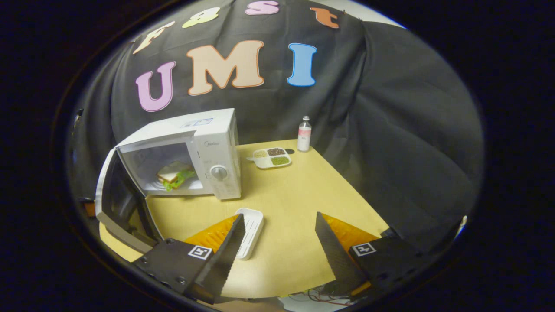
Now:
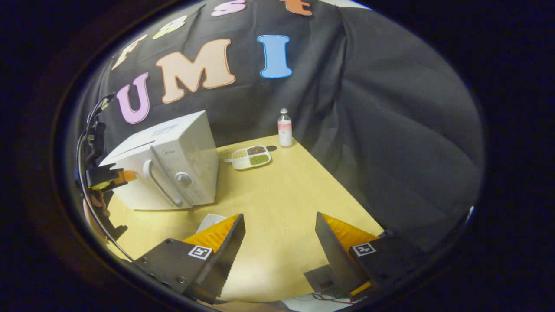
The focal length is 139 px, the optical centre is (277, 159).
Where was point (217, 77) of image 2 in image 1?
[246, 77]
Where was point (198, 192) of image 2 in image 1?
[229, 186]
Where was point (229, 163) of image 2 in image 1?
[251, 161]
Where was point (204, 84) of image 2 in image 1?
[234, 82]
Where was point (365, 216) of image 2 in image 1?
[373, 213]
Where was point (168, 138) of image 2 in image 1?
[211, 130]
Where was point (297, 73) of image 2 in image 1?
[319, 83]
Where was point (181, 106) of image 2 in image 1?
[206, 100]
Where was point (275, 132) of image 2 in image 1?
[295, 137]
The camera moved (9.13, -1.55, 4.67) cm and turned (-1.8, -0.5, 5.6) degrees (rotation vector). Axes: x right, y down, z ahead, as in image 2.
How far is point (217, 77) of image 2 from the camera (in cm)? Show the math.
In image 1: (246, 77)
Lens distortion: too large to triangulate
Depth ≈ 48.6 cm
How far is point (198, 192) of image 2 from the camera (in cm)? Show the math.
In image 1: (229, 186)
Lens distortion: too large to triangulate
Depth ≈ 32.4 cm
